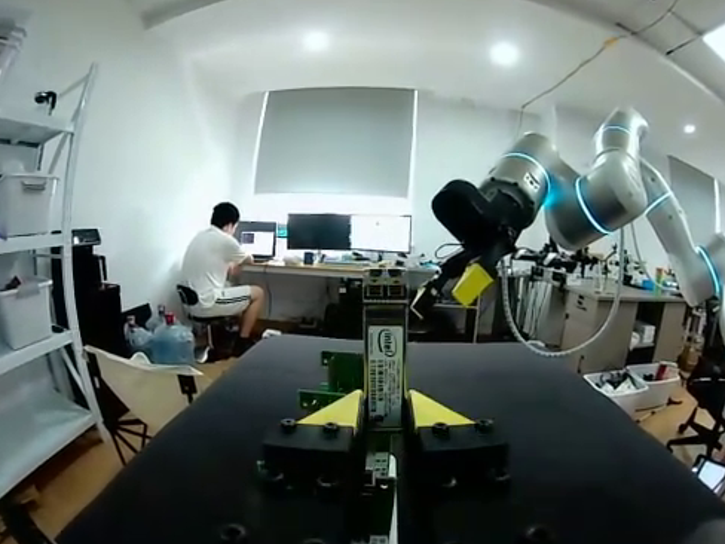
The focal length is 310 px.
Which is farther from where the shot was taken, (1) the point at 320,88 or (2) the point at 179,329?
(1) the point at 320,88

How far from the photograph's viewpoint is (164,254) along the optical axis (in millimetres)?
2318

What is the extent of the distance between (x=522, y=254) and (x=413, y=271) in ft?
3.044

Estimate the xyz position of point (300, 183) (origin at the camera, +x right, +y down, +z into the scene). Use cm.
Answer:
(-64.3, -91.0, 310.1)

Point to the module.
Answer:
(385,344)

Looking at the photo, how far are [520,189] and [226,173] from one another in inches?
132.86

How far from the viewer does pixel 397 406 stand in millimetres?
108

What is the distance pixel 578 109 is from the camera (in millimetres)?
2533

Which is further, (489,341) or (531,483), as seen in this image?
(489,341)

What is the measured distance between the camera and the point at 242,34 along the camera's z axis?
6.522ft

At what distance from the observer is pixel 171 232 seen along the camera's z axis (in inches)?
94.22

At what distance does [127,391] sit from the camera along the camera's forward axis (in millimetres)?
738

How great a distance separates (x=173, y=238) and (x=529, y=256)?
9.977ft

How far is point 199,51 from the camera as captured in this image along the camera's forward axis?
210.6 cm

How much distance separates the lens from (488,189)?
39.9cm

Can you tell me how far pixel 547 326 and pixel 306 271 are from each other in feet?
6.558

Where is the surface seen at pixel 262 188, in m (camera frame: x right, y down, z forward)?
(-1.084, -0.897, 3.159)

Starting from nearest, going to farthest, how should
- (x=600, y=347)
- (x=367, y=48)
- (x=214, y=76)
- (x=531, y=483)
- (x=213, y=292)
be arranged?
(x=531, y=483)
(x=600, y=347)
(x=213, y=292)
(x=367, y=48)
(x=214, y=76)
